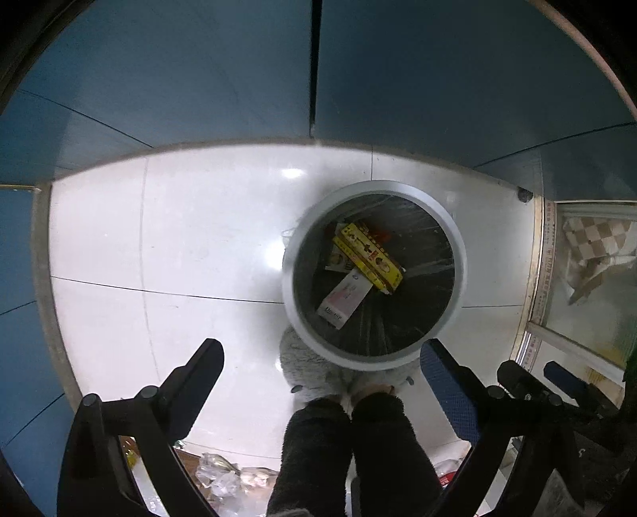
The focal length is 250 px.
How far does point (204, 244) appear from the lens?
21.51 inches

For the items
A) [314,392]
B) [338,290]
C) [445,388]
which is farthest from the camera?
[314,392]

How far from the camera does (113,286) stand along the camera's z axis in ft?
1.80

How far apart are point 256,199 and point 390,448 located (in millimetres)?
609

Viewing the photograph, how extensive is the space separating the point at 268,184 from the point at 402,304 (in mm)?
393

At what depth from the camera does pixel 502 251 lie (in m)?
0.59

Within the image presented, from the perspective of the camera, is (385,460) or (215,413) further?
(215,413)

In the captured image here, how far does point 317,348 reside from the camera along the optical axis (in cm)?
31.0

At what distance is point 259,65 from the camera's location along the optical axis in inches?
7.18

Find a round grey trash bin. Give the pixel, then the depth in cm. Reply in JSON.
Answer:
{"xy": [288, 294], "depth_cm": 30.1}

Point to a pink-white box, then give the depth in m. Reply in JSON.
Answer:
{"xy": [342, 298], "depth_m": 0.373}

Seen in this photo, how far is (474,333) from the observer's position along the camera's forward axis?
0.62m

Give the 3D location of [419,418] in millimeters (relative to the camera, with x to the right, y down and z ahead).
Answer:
(330, 498, 659)

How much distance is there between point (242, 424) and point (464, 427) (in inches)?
30.35

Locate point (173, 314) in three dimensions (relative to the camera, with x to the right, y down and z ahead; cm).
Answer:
(-40.3, 12.1, 56.8)

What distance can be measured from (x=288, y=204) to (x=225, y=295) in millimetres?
270

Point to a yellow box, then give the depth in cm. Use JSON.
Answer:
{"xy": [368, 256], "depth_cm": 42.1}

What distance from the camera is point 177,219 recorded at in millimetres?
533

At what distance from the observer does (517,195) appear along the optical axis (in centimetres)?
56.3

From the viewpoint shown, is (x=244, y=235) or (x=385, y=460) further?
(x=244, y=235)
